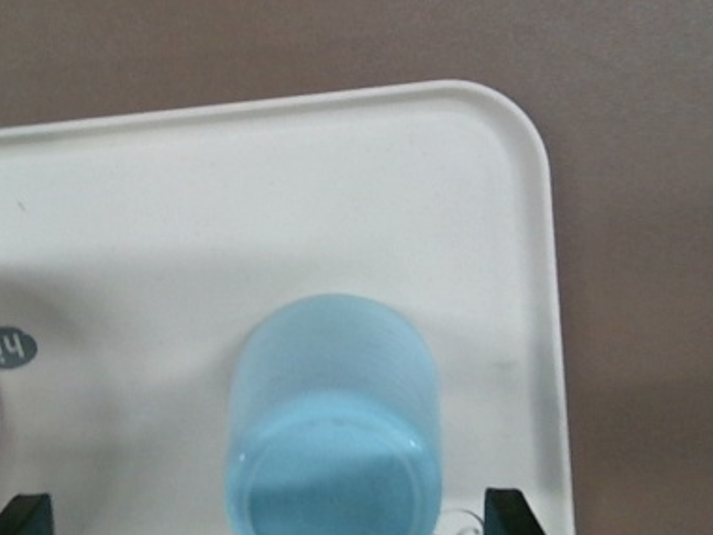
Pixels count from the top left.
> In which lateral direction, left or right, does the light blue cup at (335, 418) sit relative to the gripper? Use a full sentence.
Aligning the TCP with the light blue cup at (335, 418) requires a shift to the right.
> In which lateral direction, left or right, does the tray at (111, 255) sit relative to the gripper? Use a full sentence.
Aligning the TCP with the tray at (111, 255) requires a shift to the left.
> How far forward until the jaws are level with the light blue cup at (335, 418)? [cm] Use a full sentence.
Counting only the direction the gripper points, the light blue cup at (335, 418) is ahead of the jaw tips by 2.1 cm.
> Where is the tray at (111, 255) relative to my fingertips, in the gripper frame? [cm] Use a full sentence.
It's 6.5 cm to the left, 4.5 cm up and 10.1 cm forward in the gripper's frame.
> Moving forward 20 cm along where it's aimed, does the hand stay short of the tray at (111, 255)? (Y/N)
N.
